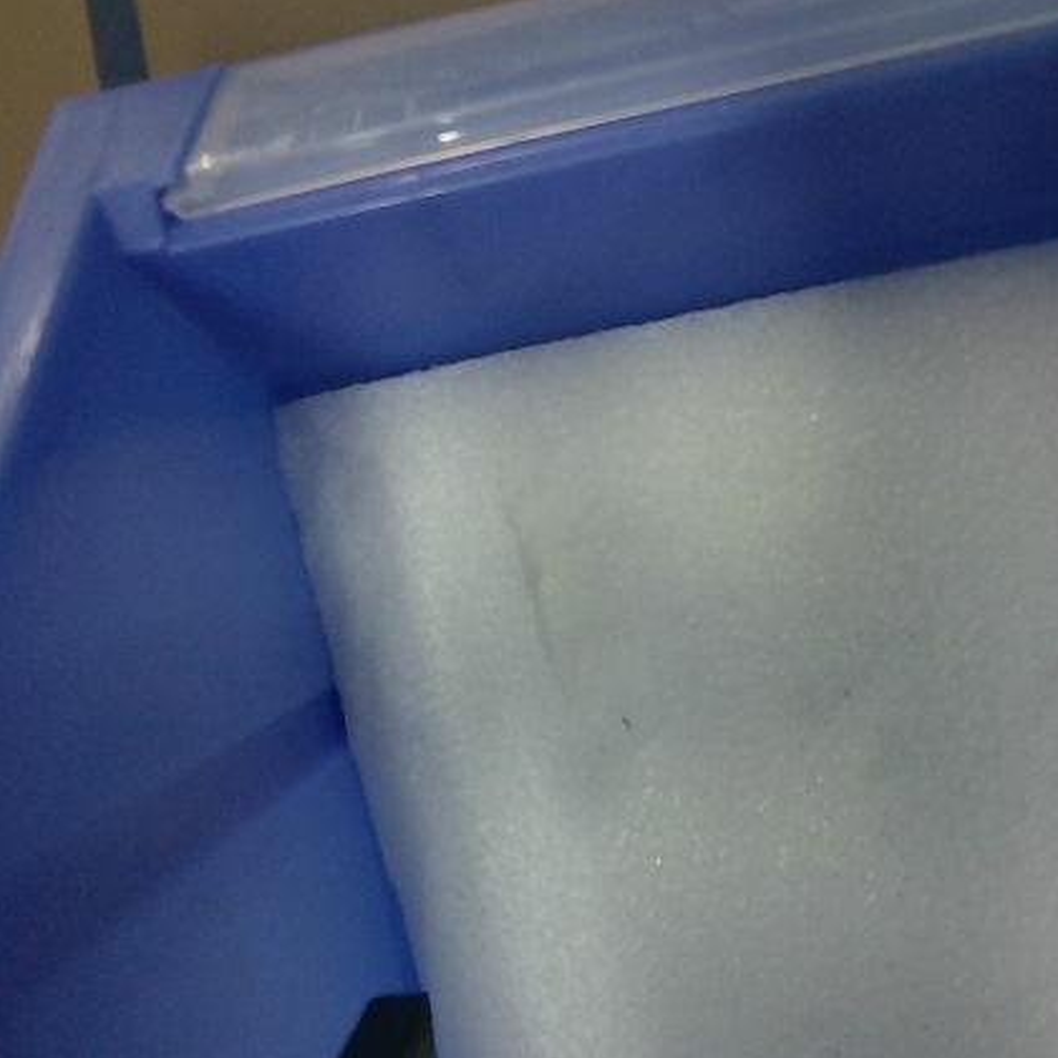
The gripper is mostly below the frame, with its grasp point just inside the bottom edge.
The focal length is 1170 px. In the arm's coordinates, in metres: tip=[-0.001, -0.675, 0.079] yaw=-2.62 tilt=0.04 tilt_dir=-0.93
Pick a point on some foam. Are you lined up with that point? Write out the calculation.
Foam: at (824, 656)
Spot straight below the gripper: (760, 888)
Error right in the picture ≈ 0.013 m
Error up in the picture ≈ 0.042 m
Picture right, in the arm's axes = (cos(yaw), sin(yaw)) = (cos(-2.62), sin(-2.62)) = (-0.867, -0.498)
Picture up, in the arm's axes = (-sin(yaw), cos(yaw)) = (0.498, -0.867)
Move = error right * picture right + error up * picture up = 0.013 * (-0.867, -0.498) + 0.042 * (0.498, -0.867) = (0.010, -0.043) m
New position = tip + move = (-0.001, -0.675) + (0.010, -0.043) = (0.009, -0.718) m
Distance to move = sqrt(0.010^2 + (-0.043)^2) = 0.044 m
Lined up (within 0.02 m)? 0.044 >= 0.02, so no
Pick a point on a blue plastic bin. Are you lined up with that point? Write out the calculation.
Blue plastic bin: at (137, 928)
Spot straight below the gripper: (760, 888)
Error right in the picture ≈ -0.080 m
Error up in the picture ≈ 0.019 m (measured parallel to the ground, though from here the point appears below the landing spot)
Picture right, in the arm's axes = (cos(yaw), sin(yaw)) = (cos(-2.62), sin(-2.62)) = (-0.867, -0.498)
Picture up, in the arm's axes = (-sin(yaw), cos(yaw)) = (0.498, -0.867)
Move = error right * picture right + error up * picture up = -0.080 * (-0.867, -0.498) + 0.019 * (0.498, -0.867) = (0.079, 0.023) m
New position = tip + move = (-0.001, -0.675) + (0.079, 0.023) = (0.078, -0.652) m
Distance to move = sqrt(0.079^2 + 0.023^2) = 0.082 m
Lined up (within 0.02 m)? 0.082 >= 0.02, so no
